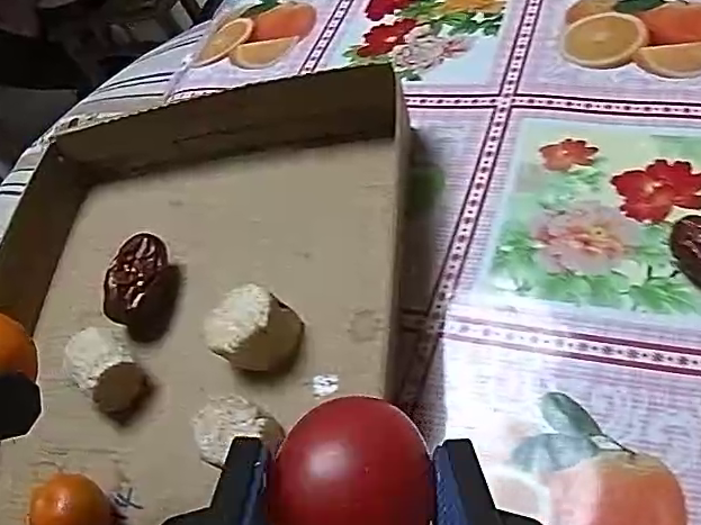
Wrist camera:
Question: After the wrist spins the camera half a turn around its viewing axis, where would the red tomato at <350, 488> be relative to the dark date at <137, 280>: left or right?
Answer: Left.

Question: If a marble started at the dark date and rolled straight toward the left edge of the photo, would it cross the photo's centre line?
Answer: No.

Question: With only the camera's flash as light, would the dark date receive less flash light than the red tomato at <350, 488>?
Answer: Yes.

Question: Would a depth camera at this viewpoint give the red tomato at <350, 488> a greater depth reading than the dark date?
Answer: No.

